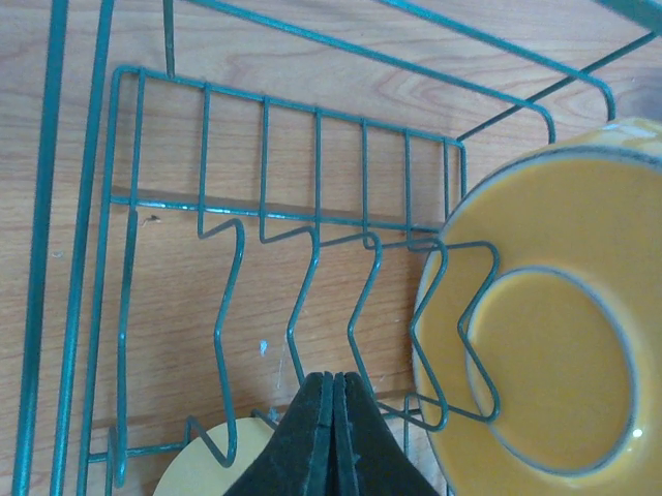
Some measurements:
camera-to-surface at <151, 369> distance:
18.7 centimetres
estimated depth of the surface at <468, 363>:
19.5 centimetres
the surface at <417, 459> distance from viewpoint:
25.0 centimetres
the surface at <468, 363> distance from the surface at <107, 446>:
17.0 centimetres
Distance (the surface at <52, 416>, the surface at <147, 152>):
12.3 centimetres
